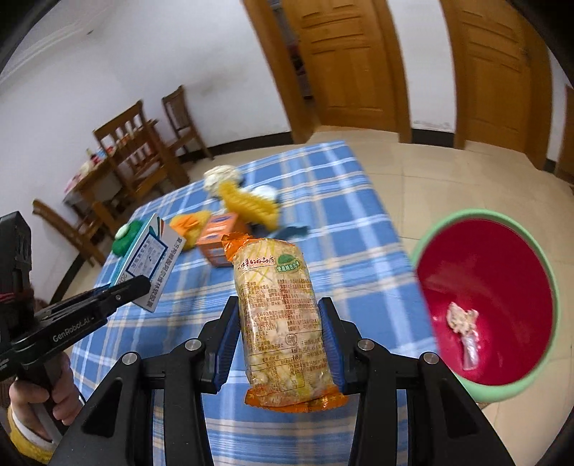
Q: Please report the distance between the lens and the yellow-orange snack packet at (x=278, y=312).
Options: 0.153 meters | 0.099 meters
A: 0.099 meters
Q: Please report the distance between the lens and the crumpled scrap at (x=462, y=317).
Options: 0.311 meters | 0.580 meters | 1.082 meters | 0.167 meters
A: 0.311 meters
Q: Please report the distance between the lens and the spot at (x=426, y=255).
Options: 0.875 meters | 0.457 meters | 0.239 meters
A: 0.239 meters
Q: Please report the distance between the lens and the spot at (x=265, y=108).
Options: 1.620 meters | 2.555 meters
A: 1.620 meters
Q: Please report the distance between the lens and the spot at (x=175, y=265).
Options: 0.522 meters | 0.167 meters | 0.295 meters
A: 0.295 meters
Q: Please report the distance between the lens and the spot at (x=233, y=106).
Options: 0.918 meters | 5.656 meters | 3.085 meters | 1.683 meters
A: 1.683 meters
